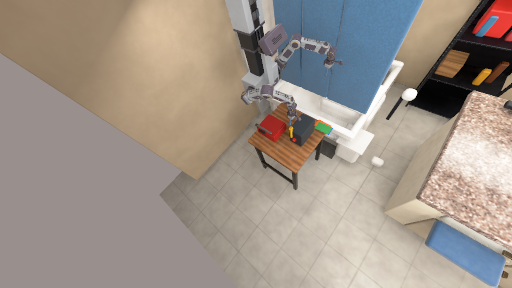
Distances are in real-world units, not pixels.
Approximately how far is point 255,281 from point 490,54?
343.7 cm

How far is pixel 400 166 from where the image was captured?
225.1 centimetres

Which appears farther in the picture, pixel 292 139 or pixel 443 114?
pixel 443 114

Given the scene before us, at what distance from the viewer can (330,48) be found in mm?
1370

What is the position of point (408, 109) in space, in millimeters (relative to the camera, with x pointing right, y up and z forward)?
(2109, 477, 2579)

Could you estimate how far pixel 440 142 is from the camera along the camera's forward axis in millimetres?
1717

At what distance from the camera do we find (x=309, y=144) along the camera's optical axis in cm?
177.4

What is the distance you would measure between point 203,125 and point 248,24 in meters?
1.360

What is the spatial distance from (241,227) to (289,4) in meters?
2.405

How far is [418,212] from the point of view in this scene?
5.252 ft

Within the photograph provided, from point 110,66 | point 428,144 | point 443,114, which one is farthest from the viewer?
point 443,114

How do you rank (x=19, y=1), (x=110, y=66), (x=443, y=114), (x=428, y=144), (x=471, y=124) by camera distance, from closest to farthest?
1. (x=19, y=1)
2. (x=110, y=66)
3. (x=471, y=124)
4. (x=428, y=144)
5. (x=443, y=114)

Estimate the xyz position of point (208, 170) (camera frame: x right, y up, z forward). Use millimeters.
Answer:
(-700, -391, 2749)

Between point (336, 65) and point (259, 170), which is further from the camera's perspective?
point (259, 170)

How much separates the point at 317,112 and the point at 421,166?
128.0cm

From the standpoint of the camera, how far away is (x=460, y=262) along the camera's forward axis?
1299 mm

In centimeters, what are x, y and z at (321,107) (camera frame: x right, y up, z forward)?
(89.7, 50.0, 255.5)

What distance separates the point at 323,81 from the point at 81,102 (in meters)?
2.164

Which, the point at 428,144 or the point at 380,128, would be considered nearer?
the point at 428,144

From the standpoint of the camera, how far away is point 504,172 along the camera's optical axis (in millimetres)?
1260

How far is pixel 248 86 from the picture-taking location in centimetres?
153.2

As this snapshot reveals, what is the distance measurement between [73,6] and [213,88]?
3.879 ft

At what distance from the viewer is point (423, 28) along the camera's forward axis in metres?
2.148
